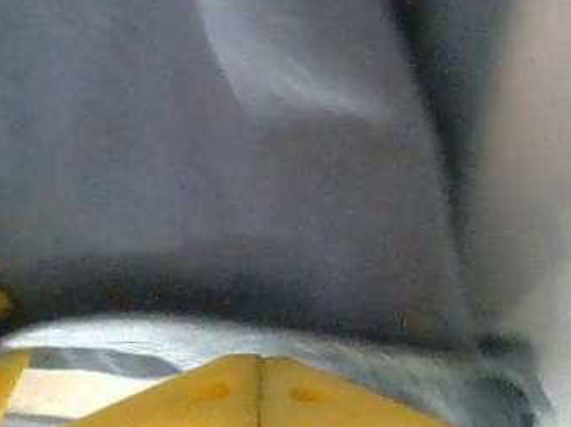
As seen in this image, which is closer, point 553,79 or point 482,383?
point 553,79

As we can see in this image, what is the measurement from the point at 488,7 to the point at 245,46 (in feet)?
0.12

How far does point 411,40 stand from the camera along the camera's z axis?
99 millimetres

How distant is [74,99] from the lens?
129mm

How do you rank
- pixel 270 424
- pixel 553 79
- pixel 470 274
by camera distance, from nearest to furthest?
pixel 270 424 < pixel 553 79 < pixel 470 274

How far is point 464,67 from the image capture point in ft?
0.32

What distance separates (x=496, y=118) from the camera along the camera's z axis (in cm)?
10.0

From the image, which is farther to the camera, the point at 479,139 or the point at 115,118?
the point at 115,118

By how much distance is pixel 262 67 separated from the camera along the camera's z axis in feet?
0.35

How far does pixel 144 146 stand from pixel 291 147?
0.103 feet

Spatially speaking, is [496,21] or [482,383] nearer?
[496,21]

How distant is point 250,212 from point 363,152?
27 mm

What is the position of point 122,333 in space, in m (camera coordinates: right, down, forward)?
(-0.036, 0.026, 0.150)

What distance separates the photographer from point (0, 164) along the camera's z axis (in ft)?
0.49

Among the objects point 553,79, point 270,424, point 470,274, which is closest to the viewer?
point 270,424

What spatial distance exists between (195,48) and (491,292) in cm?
6.5

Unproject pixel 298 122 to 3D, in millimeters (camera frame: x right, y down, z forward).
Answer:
(2, -15, 111)

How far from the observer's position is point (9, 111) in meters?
0.14

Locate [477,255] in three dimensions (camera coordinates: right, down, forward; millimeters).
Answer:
(32, 7, 114)

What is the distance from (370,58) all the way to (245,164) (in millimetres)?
33

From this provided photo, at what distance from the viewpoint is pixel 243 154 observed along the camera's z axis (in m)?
0.12

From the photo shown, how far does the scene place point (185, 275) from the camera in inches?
5.63
